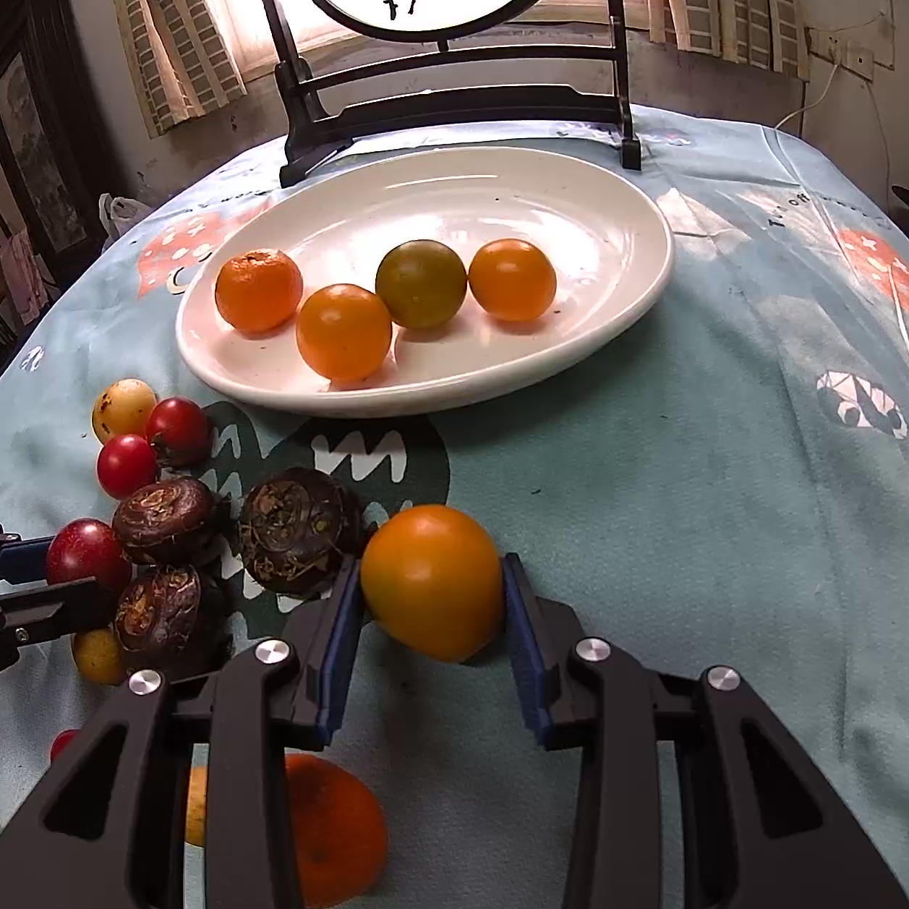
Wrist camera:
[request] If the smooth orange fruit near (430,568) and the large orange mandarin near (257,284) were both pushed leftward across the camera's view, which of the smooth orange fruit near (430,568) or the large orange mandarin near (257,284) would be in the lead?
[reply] The large orange mandarin
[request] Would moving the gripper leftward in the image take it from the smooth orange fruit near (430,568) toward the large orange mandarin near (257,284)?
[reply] Yes
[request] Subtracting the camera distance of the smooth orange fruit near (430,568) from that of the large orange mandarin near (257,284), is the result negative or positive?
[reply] Positive
